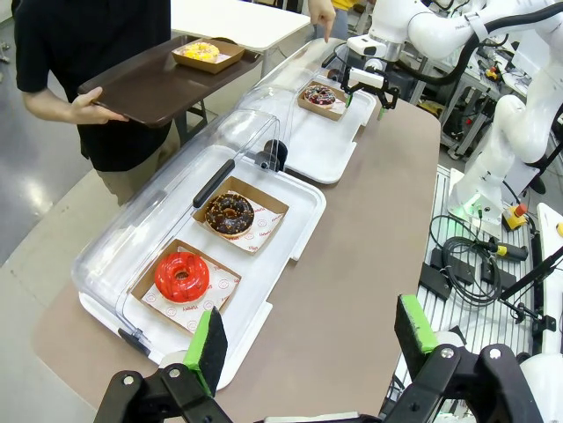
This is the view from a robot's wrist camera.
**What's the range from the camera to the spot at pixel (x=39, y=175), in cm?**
Maybe 163.9cm.

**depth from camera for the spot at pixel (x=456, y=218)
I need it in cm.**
It's roughly 92.7cm from the lens.

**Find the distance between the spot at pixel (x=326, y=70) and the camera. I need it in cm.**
99.8cm.

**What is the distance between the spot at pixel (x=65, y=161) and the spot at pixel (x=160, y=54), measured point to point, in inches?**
The distance is about 62.6in.

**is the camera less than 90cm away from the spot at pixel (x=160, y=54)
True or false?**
True.

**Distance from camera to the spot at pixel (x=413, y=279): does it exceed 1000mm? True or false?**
False.

